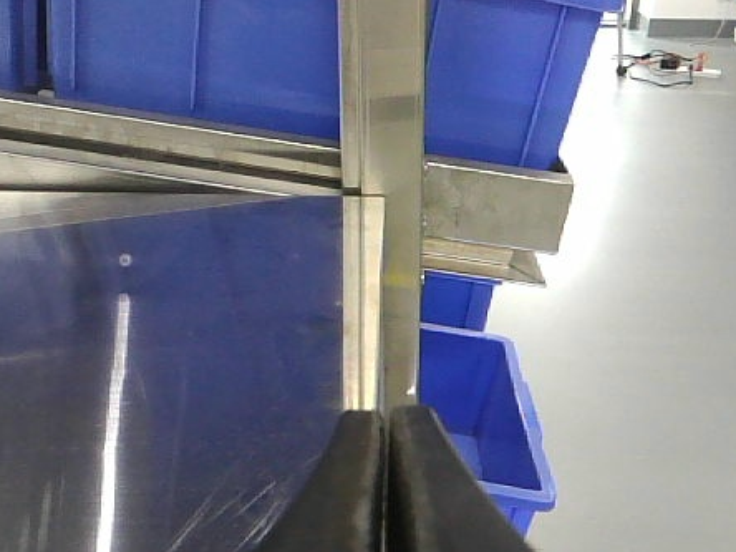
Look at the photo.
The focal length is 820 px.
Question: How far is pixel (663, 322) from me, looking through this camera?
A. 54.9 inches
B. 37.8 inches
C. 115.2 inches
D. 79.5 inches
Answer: D

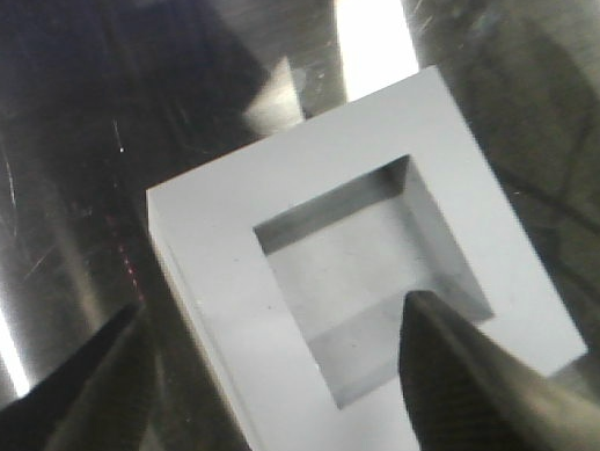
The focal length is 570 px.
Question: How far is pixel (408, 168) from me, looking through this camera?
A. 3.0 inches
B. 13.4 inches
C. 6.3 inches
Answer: C

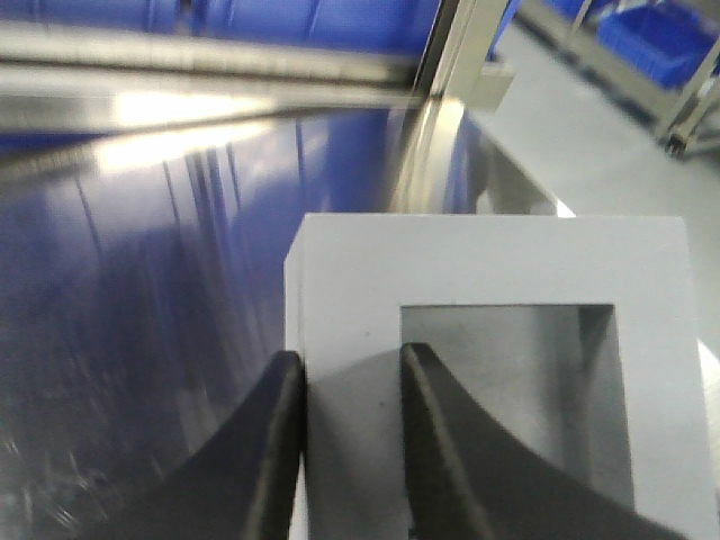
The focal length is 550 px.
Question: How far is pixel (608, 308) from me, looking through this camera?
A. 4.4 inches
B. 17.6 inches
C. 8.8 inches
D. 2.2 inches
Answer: A

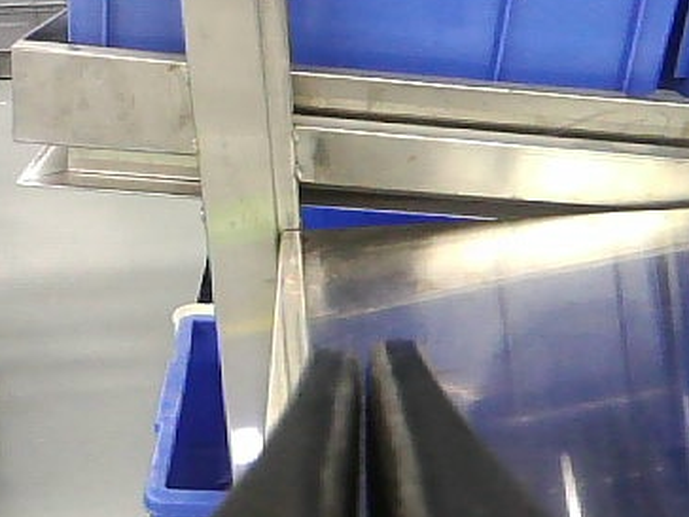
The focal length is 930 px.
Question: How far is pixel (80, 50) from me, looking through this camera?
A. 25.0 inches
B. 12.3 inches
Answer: A

